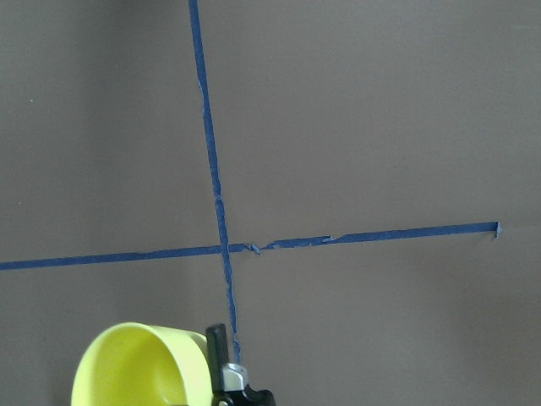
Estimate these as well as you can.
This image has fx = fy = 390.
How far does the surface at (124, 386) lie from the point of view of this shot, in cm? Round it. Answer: 26
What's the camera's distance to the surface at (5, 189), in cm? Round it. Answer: 48
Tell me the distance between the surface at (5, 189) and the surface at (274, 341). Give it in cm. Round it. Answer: 38
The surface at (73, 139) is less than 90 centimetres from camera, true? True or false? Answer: true
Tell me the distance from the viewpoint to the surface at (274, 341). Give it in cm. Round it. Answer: 46
